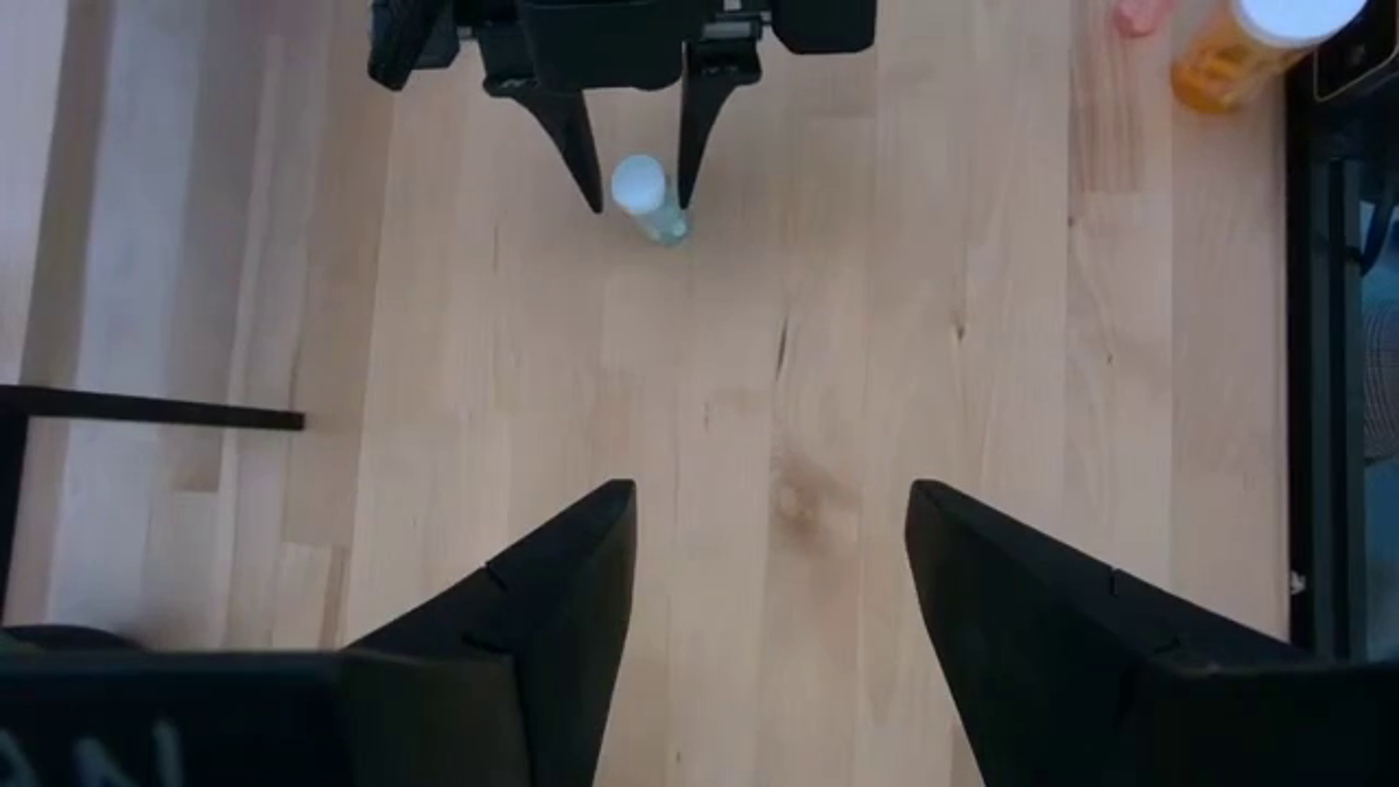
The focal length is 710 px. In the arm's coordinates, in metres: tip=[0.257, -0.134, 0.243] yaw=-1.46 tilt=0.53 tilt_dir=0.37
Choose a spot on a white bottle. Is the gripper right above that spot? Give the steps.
White bottle: pixel (643, 195)
Spot straight below the gripper: (803, 515)
Error right in the image ≈ -0.067 m
Error up in the image ≈ 0.144 m
Image right, in the arm's axes = (cos(yaw), sin(yaw)) = (cos(-1.46), sin(-1.46)) = (0.111, -0.994)
Image up, in the arm's axes = (-sin(yaw), cos(yaw)) = (0.994, 0.111)
Move = error right × image right + error up × image up = -0.067 × (0.111, -0.994) + 0.144 × (0.994, 0.111) = (0.136, 0.083) m
Goal = tip + move = (0.257, -0.134) + (0.136, 0.083) = (0.393, -0.051) m
Distance to move = √(0.136² + 0.083²) = 0.159 m
Lined up (within 0.02 m)? 0.159 ≥ 0.02, so no
